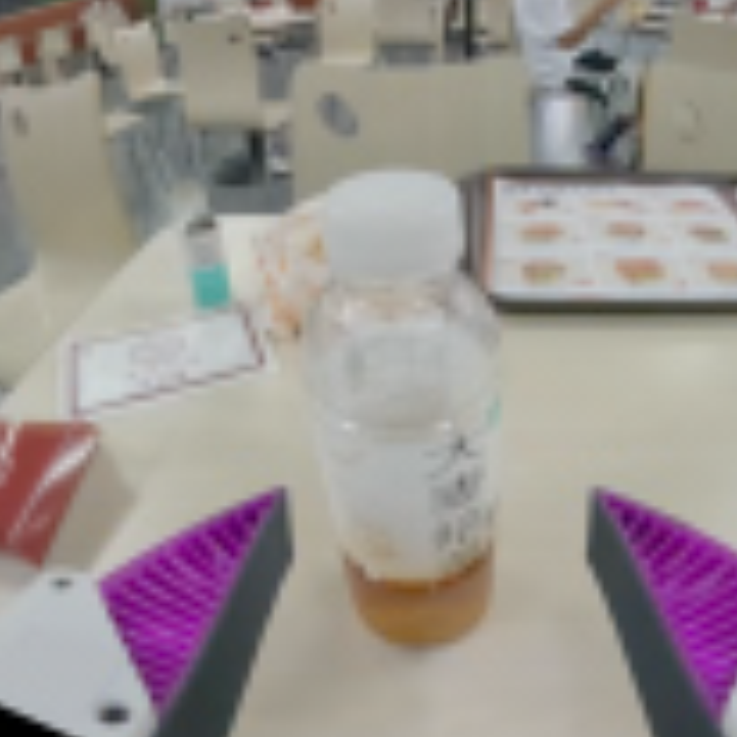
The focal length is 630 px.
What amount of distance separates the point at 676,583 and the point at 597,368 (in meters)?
0.343

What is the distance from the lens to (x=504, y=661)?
26.3 cm

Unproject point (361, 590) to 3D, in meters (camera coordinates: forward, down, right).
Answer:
(0.260, 0.097, -0.005)

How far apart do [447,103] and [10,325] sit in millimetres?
1010

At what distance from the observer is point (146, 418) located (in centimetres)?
43.1

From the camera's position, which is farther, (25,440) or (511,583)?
(25,440)

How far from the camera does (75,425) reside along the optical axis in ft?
1.215

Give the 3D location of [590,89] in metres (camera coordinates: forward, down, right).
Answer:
(2.205, -1.101, 0.875)

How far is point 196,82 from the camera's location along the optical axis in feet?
6.632

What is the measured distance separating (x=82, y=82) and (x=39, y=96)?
145 millimetres

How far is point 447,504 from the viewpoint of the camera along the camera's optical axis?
0.208m

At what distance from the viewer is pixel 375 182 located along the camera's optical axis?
0.589ft

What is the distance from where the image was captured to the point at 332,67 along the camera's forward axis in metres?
0.826

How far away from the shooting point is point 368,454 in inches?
7.69

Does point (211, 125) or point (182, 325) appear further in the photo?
point (211, 125)

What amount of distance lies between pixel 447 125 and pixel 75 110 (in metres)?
0.754

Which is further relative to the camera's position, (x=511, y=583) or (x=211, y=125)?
(x=211, y=125)

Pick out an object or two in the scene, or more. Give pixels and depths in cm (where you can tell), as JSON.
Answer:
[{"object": "clear plastic bottle", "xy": [404, 418]}, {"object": "brown tray", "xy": [654, 239], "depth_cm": 54.9}, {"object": "red packet", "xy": [17, 490], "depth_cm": 32.3}, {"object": "cream table", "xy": [719, 389], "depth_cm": 38.7}]
